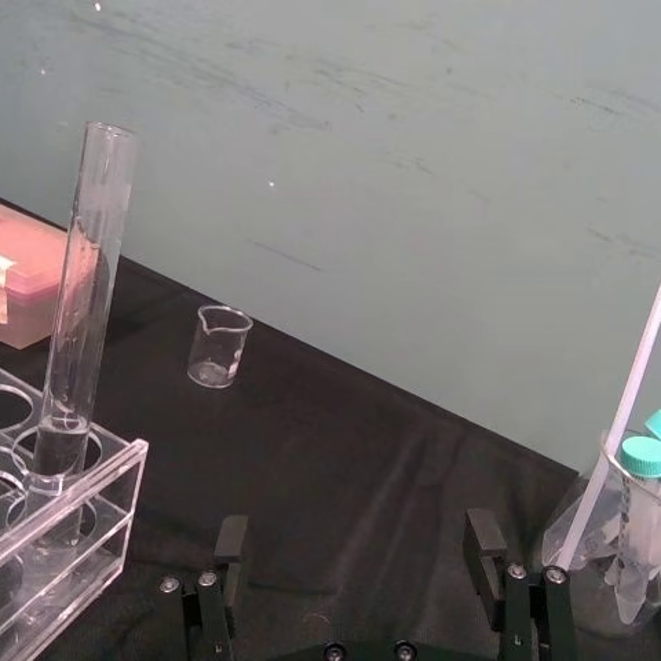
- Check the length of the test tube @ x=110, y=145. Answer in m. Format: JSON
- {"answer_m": 0.130}
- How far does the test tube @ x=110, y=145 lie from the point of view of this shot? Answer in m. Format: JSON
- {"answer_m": 0.178}
